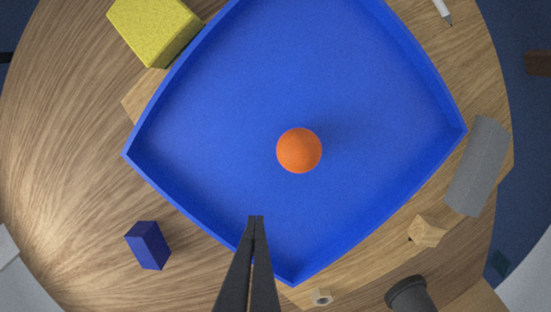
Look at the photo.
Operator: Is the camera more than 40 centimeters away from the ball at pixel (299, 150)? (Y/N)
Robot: N
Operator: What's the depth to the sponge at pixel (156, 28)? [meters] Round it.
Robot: 0.15 meters
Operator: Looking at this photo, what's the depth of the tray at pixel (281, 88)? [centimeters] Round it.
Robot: 20 centimeters
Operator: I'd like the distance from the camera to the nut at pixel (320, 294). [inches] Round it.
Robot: 11 inches
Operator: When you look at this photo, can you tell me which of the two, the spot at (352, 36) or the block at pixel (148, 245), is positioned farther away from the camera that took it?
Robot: The block at pixel (148, 245)
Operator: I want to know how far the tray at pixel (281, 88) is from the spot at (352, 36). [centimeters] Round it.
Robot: 9 centimeters
